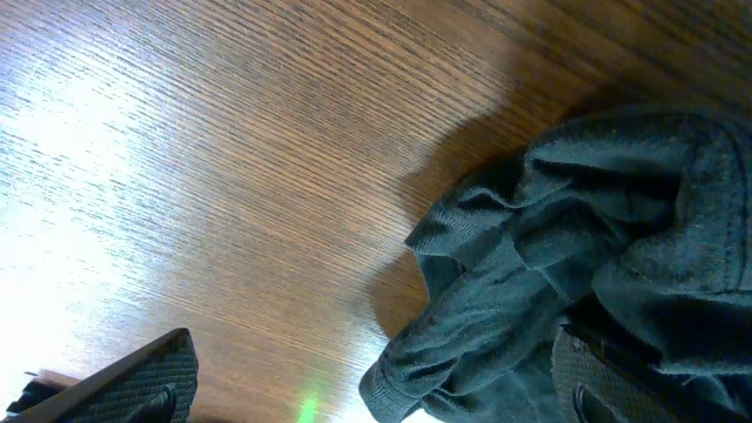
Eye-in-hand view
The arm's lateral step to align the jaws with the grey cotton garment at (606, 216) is 6.9 centimeters right.
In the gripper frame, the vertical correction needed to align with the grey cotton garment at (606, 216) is 2.2 centimeters up.
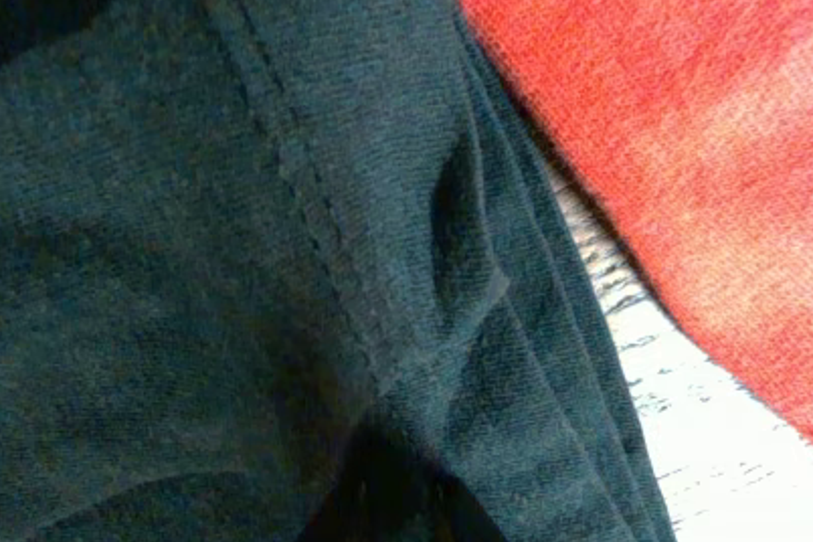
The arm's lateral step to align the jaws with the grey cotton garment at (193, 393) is 2.7 centimeters left.
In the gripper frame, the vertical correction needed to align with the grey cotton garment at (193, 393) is 2.0 centimeters up.
